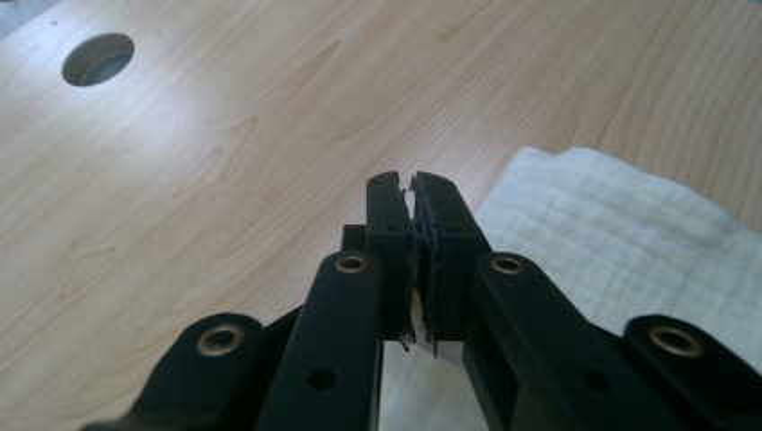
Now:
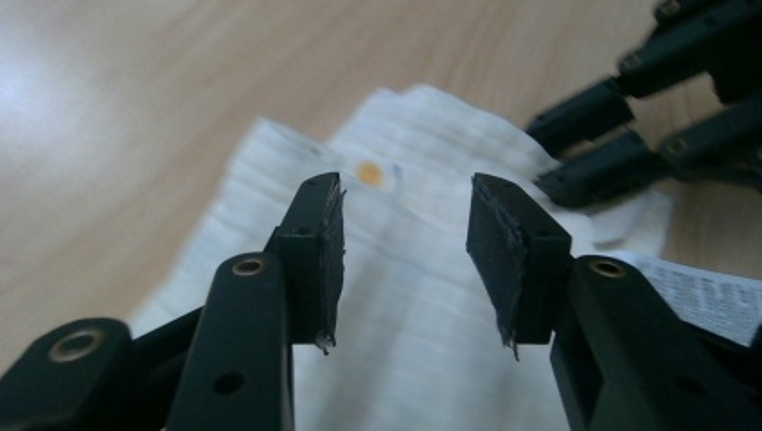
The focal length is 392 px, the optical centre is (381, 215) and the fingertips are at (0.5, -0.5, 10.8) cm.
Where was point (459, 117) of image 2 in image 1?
[628, 183]
